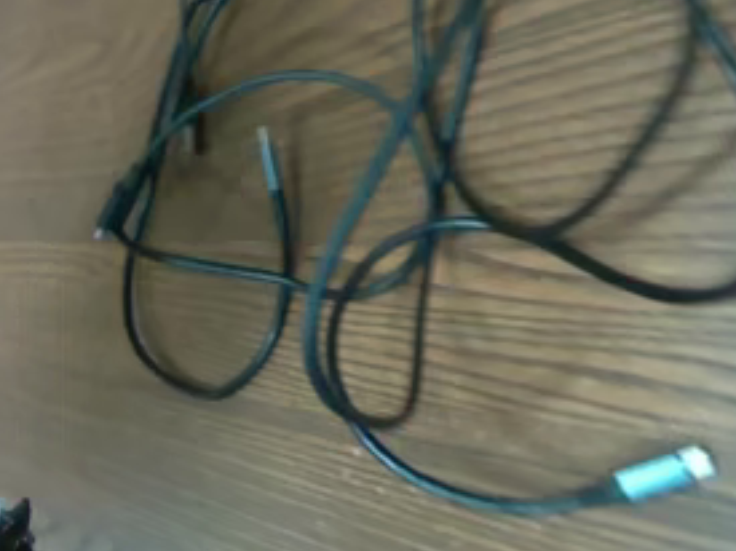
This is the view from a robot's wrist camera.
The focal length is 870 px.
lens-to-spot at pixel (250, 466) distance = 41.0 centimetres
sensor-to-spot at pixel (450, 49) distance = 33.9 centimetres
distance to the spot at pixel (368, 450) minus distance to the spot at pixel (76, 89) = -18.8 centimetres
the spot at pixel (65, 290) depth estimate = 53.9 centimetres
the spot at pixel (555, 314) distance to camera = 30.0 centimetres
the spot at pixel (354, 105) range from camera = 37.5 centimetres
